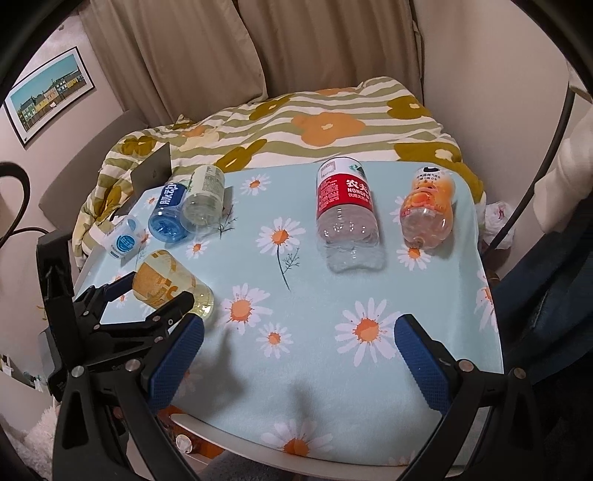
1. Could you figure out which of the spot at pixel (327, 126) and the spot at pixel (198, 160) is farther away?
The spot at pixel (198, 160), I'd say.
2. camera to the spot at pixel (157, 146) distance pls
I'd estimate 1.008 m.
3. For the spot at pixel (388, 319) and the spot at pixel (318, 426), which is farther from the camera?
The spot at pixel (388, 319) sits farther back.
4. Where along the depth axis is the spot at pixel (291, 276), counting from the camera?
Estimated at 0.249 m.
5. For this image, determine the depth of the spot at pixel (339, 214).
Roughly 0.210 m.
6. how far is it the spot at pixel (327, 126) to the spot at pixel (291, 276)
0.764 m or so.
